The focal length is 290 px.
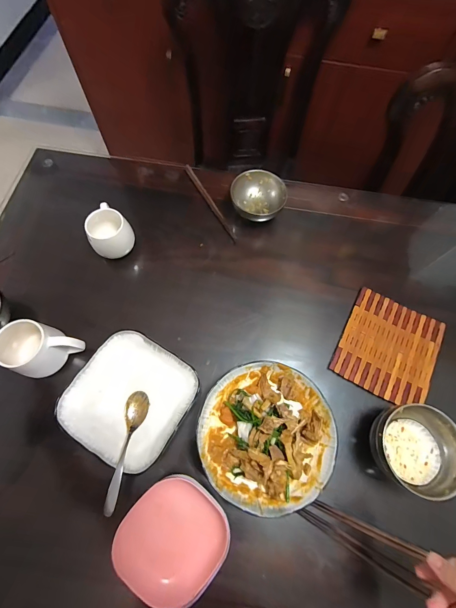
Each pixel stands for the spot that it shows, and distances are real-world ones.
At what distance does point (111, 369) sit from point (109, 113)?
1.28 meters

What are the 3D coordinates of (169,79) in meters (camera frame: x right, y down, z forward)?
(-0.233, -0.897, 1.149)

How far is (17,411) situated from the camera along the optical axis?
540mm

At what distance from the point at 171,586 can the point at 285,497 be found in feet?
0.64

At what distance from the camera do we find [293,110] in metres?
1.21

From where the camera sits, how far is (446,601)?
320mm

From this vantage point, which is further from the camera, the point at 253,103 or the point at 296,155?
the point at 296,155

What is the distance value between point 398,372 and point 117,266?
63.7 cm

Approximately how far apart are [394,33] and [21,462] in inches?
62.38

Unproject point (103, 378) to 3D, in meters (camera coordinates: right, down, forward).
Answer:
(-0.225, 0.134, 0.518)

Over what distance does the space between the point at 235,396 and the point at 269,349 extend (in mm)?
121

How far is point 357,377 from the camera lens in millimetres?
551

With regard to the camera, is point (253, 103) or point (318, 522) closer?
point (318, 522)

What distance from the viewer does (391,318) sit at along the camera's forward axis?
0.60 m

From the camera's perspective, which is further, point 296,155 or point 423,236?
point 423,236

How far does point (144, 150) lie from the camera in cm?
138.8

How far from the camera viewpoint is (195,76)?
3.300 feet

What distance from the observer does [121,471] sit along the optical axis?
44.5 cm

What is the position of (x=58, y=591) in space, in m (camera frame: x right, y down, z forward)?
(-0.297, 0.503, 0.503)

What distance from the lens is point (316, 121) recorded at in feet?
3.93

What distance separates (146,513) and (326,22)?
1.38 m

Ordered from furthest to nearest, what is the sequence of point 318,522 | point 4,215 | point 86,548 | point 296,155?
point 296,155 > point 4,215 > point 86,548 > point 318,522

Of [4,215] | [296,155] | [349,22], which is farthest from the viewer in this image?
[296,155]
